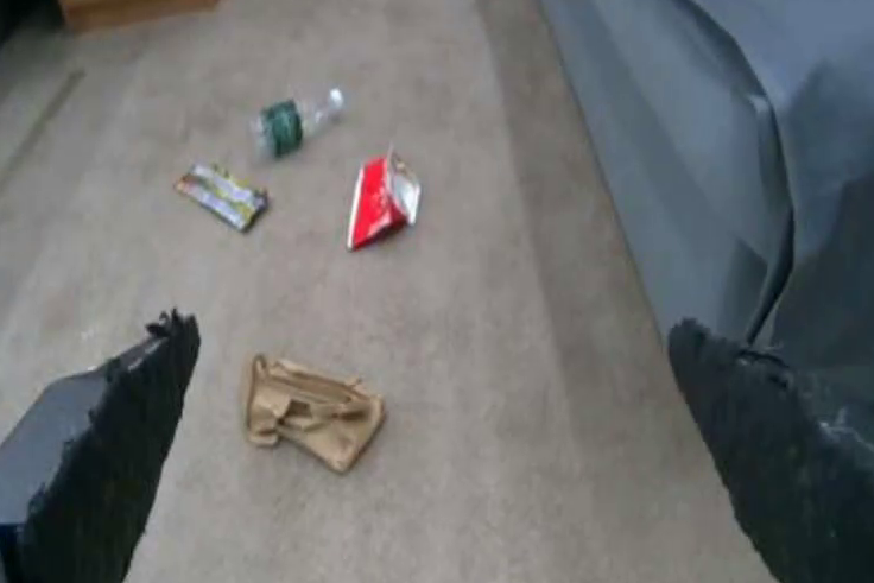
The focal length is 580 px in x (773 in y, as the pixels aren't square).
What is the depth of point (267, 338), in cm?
75.7
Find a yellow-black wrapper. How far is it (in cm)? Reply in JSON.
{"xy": [221, 194], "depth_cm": 96.4}
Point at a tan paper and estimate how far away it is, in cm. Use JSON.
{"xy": [311, 414], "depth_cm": 63.7}
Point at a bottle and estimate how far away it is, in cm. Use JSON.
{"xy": [292, 122], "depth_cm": 100.0}
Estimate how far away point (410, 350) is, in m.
0.71
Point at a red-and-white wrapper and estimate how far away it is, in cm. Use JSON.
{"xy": [382, 200], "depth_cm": 86.1}
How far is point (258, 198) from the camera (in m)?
0.94
